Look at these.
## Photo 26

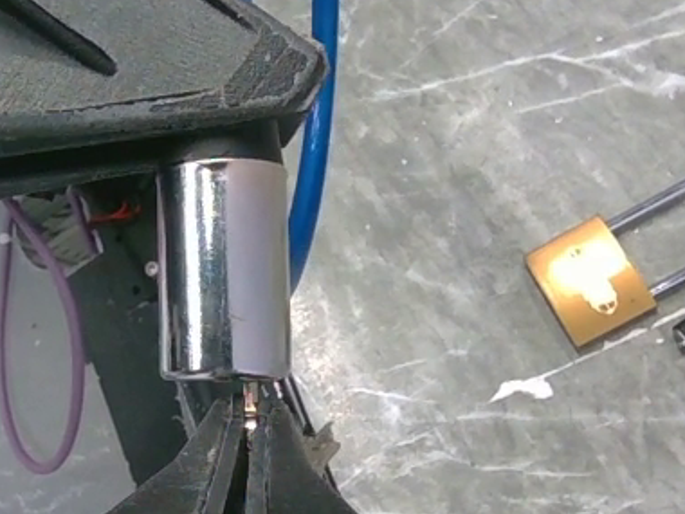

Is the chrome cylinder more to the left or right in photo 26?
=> Left.
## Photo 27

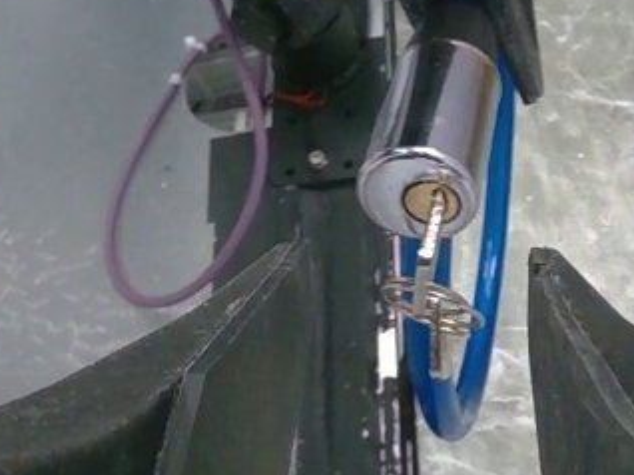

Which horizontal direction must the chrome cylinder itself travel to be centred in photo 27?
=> Left.
